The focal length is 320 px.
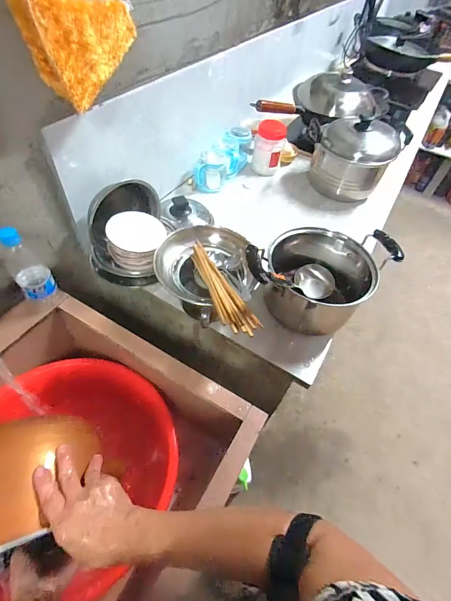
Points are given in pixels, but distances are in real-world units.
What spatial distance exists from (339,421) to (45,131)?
56.35 inches

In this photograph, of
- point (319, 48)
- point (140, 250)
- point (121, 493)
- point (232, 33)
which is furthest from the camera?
point (319, 48)

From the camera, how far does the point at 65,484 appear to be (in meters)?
0.385

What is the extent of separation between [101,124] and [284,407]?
128.9 cm

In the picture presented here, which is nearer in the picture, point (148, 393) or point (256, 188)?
point (148, 393)

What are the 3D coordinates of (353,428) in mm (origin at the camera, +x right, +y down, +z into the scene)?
(553, 553, 1371)

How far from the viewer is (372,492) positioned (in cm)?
125.0

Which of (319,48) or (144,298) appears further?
(319,48)

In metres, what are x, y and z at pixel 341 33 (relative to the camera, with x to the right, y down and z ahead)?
(0.659, -1.514, 1.798)

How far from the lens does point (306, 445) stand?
136.6cm

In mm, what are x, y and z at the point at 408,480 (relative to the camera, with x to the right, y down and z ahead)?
(740, 729, 1281)

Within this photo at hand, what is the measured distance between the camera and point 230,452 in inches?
21.12

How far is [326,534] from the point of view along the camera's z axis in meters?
0.301

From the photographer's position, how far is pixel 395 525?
119.6cm

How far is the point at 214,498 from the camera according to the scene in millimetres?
492

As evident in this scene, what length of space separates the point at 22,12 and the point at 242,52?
769 millimetres

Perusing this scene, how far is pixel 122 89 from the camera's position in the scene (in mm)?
673

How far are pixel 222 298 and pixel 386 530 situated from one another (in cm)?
122.0

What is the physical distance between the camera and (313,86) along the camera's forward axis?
1190mm

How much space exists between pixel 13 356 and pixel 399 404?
4.932 feet

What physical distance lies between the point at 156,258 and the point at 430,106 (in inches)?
71.73

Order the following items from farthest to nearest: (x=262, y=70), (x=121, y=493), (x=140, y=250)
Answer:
(x=262, y=70)
(x=140, y=250)
(x=121, y=493)

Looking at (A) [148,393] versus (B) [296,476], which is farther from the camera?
(B) [296,476]
